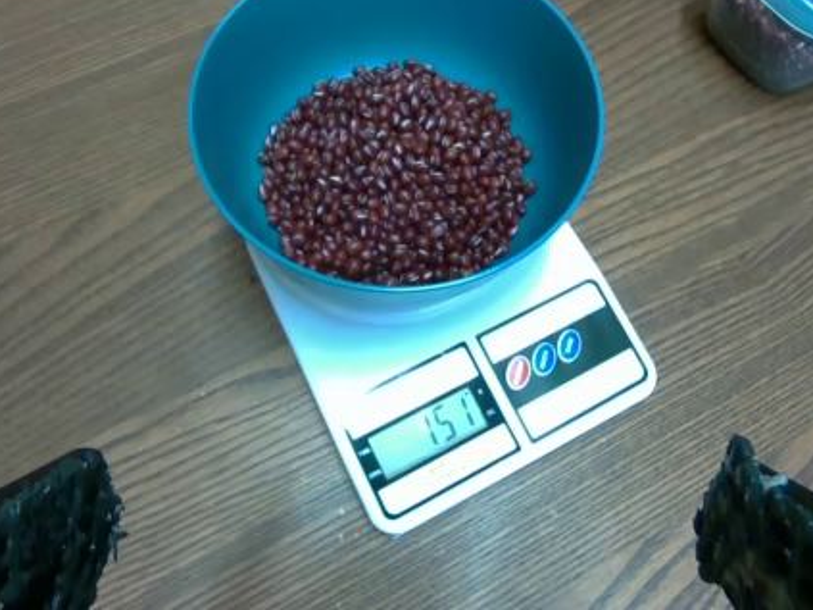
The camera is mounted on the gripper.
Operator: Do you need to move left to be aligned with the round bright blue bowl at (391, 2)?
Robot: Yes.
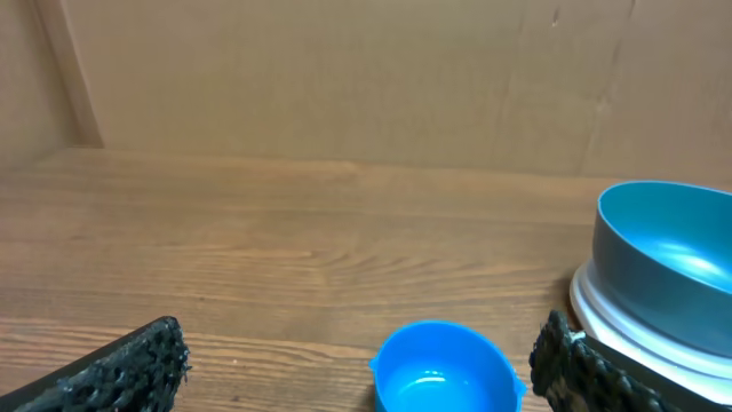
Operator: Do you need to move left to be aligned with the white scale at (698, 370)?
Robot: No.
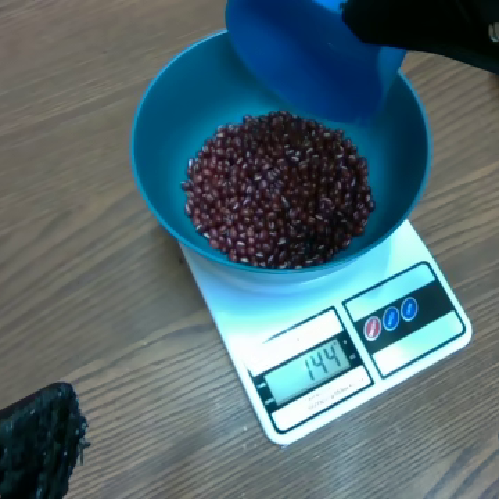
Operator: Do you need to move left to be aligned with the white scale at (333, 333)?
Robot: No.
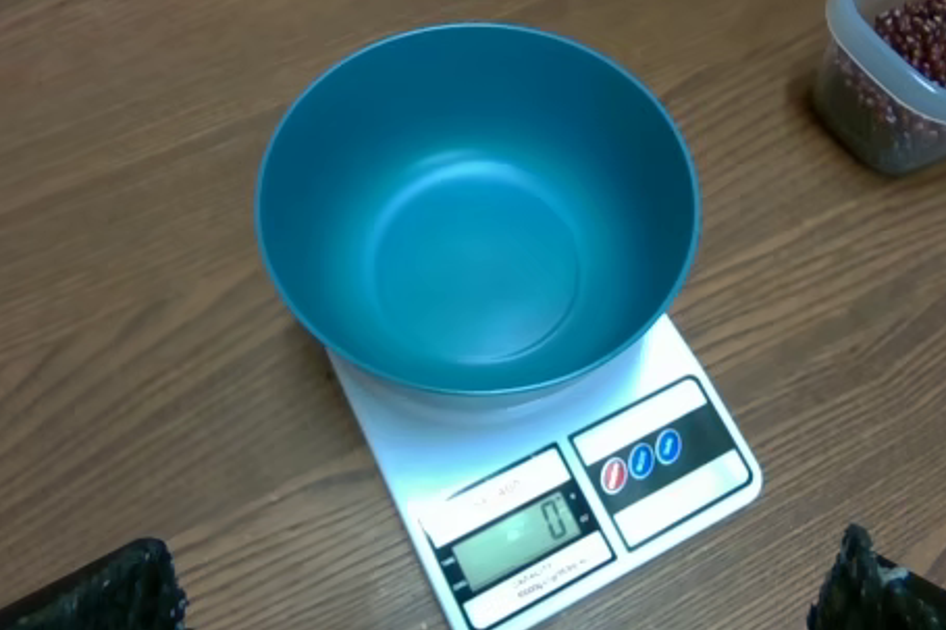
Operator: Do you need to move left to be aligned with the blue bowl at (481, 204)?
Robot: Yes.
